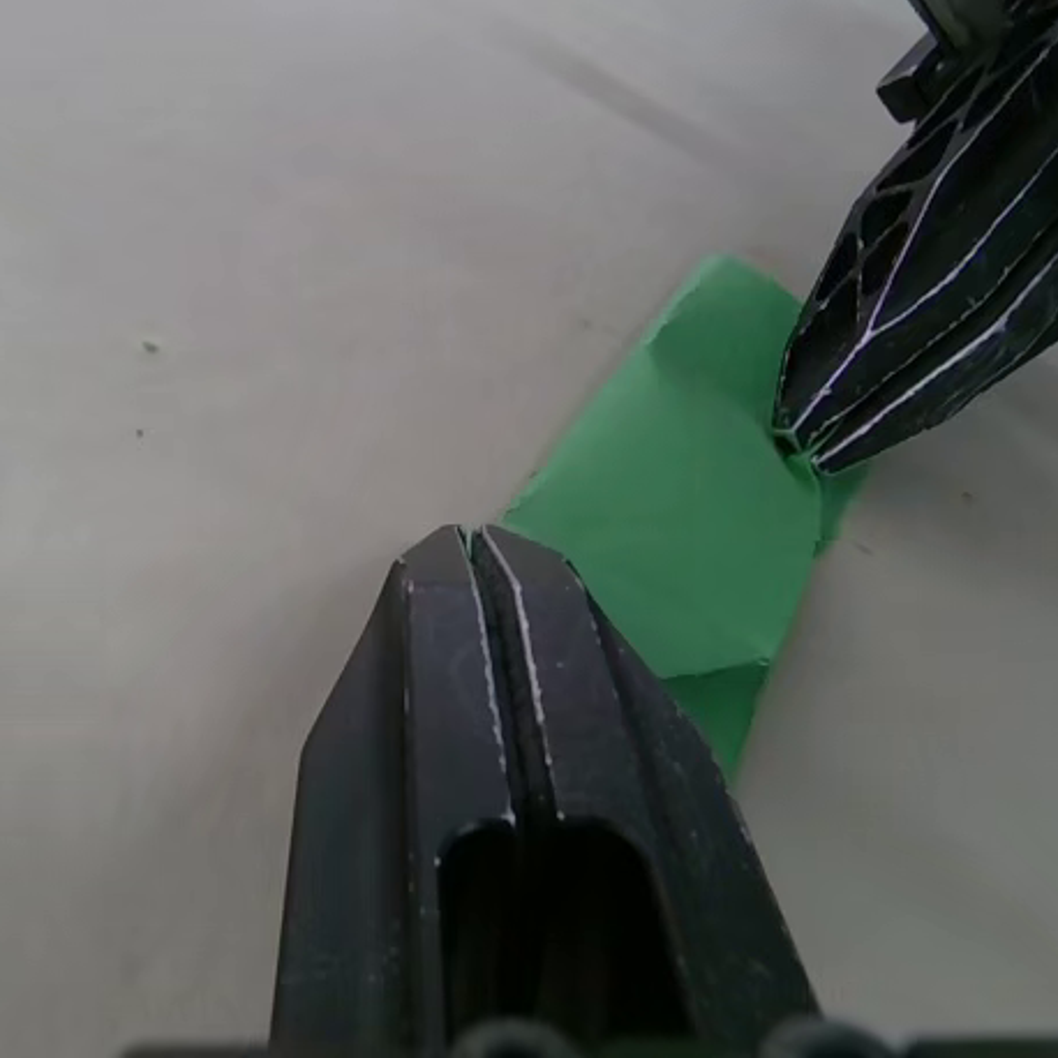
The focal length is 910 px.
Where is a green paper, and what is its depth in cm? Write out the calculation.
Position in the image: (689, 525)
Endpoints: (592, 400), (809, 573)
Size in pixels = √((809 - 592)² + (573 - 400)²) = 278 px
Physical size ≈ 3.8 cm
Distance = focal length × physical size / size in pixels = 910 × 3.8 / 278 = 12.4 cm
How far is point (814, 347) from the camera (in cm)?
12.9
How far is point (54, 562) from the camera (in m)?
0.104
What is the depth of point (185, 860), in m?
0.089
